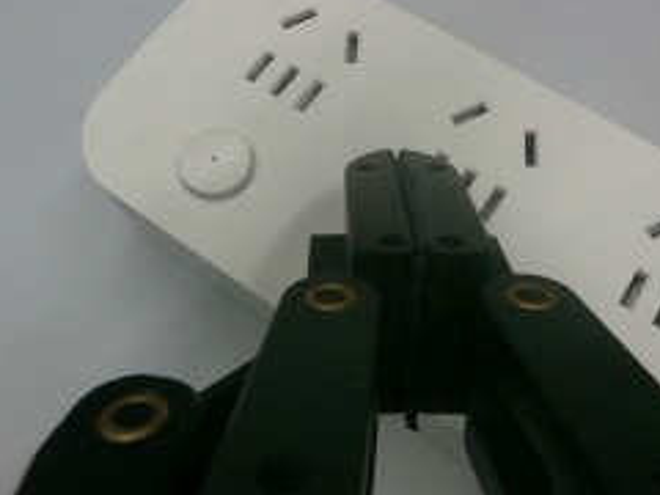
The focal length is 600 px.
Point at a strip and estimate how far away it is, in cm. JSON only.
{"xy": [622, 193], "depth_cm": 11.2}
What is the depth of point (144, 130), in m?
0.119
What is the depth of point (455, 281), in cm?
8.0
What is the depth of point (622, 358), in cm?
6.5
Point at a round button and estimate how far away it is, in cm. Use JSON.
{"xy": [218, 166], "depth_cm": 11.4}
